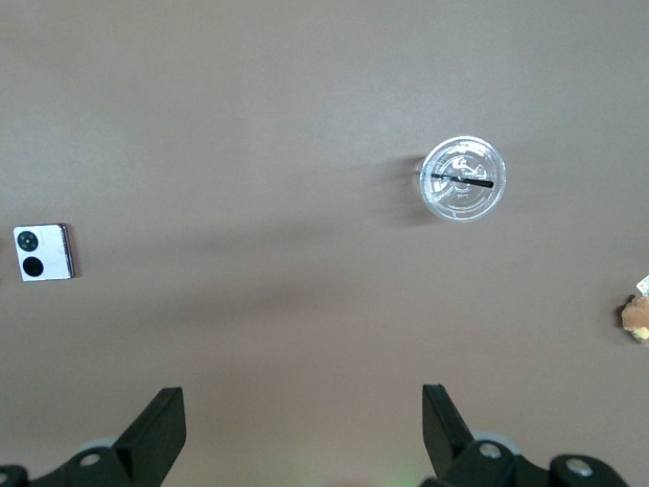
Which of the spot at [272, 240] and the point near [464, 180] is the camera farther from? It would be the spot at [272, 240].
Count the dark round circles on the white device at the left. Two
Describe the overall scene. A mostly empty, smooth greyish-beige surface is seen from above, with two black gripper fingers reaching in from the bottom edge. A small white device with two dark round lenses lies on the left, and a clear round container with a thin black stick-like item in it is on the upper right. A fuzzy brown object with a white tag is partly cut off at the right edge.
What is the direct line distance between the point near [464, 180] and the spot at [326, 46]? 0.28 m
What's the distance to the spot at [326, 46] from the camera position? 0.57 m or so.
